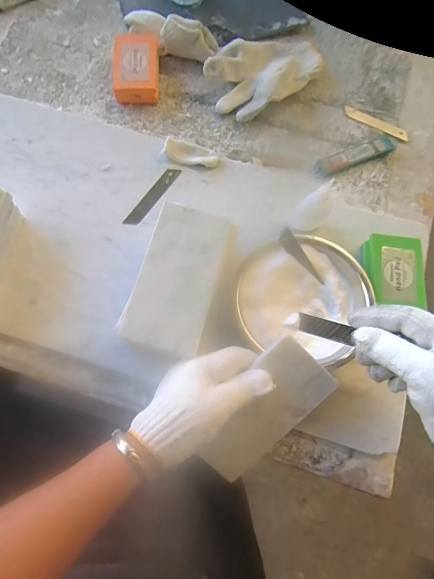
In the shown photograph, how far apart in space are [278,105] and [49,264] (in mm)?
391

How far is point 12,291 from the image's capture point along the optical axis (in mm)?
431

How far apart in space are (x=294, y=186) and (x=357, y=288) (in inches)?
6.49

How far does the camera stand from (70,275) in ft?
1.45

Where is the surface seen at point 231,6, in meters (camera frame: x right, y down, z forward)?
(0.024, -0.462, 0.616)

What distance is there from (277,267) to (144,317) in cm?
15.6

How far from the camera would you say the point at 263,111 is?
0.55 meters

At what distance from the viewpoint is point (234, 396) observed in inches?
13.60

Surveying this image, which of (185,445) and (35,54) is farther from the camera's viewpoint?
(35,54)

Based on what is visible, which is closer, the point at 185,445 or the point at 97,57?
the point at 185,445

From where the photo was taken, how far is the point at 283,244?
1.378 ft

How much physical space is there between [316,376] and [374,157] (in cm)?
33.7

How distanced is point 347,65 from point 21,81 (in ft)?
1.61

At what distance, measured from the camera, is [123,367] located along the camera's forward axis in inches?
16.68

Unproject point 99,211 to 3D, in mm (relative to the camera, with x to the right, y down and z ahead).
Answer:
(-147, -98, 471)

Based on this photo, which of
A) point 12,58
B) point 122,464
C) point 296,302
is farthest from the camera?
point 12,58

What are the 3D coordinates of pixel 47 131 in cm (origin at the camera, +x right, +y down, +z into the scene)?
(-23.1, -21.6, 51.3)

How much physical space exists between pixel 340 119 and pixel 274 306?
32.2 centimetres

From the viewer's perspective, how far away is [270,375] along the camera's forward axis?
364 mm

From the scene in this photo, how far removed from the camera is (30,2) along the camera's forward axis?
59.8 centimetres

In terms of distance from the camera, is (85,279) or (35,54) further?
(35,54)

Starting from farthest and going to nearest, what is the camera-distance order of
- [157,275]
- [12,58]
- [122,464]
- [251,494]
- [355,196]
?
[251,494]
[12,58]
[355,196]
[157,275]
[122,464]

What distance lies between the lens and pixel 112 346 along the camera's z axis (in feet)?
1.40
